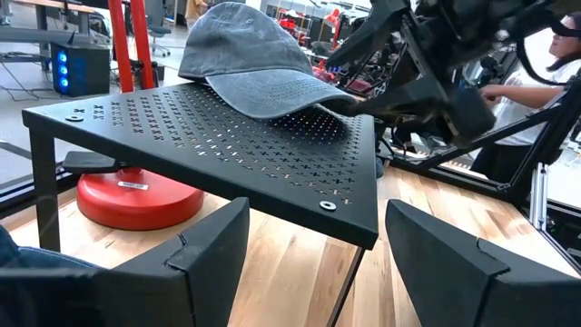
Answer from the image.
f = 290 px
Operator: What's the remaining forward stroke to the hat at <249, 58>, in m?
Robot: 0.247 m.
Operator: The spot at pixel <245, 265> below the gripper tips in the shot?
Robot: Yes.
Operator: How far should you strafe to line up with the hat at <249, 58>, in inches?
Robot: Left 2.3 in.
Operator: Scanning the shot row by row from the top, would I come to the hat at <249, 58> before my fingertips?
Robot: Yes.
